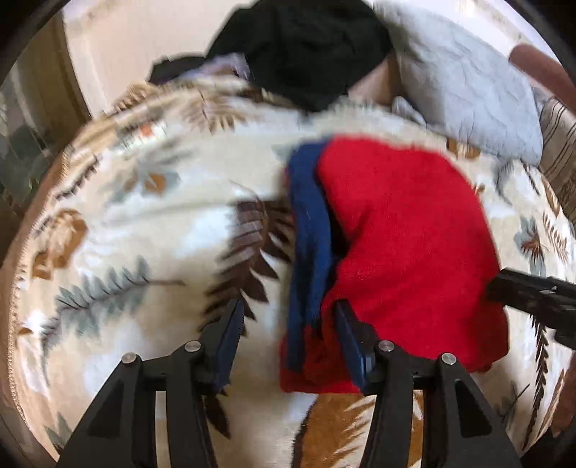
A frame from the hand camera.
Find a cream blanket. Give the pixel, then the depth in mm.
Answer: column 151, row 223, 199mm
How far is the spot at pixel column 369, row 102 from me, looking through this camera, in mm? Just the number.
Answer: 374
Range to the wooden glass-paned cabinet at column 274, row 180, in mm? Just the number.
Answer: not in the image
